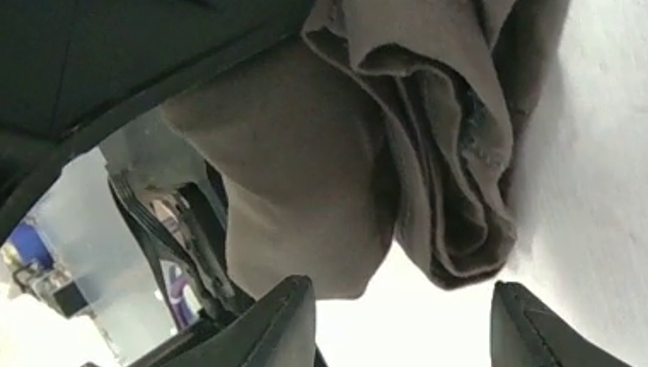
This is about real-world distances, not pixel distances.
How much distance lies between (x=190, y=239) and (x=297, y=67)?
0.243 m

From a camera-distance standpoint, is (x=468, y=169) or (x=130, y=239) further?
(x=130, y=239)

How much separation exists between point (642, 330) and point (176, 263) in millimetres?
303

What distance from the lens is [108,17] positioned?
0.133 meters

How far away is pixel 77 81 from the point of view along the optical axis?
0.129 m

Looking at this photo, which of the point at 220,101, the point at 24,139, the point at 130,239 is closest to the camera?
the point at 24,139

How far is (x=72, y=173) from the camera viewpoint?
1.816 ft

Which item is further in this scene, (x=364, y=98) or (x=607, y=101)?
(x=364, y=98)

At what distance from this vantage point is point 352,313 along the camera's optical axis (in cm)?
28.2

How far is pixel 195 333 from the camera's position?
0.387 meters

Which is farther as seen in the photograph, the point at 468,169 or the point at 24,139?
the point at 468,169

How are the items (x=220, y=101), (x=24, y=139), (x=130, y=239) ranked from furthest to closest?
(x=130, y=239) → (x=220, y=101) → (x=24, y=139)

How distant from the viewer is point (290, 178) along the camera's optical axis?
165 millimetres

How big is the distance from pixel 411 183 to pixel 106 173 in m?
0.336

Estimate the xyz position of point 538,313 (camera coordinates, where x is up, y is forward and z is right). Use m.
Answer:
(-0.021, 0.117, 0.035)

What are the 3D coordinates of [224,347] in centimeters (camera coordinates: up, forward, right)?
(-2.3, 10.6, -1.4)

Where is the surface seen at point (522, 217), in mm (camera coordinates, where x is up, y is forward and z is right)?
(-8, 174, 48)

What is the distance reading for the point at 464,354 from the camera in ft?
0.748

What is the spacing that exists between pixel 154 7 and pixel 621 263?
0.107 metres

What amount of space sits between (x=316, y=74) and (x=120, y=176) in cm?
28.8

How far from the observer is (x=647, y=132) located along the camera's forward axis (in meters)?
0.133

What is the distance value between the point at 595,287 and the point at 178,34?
105 millimetres

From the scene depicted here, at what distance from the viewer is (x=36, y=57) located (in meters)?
0.125
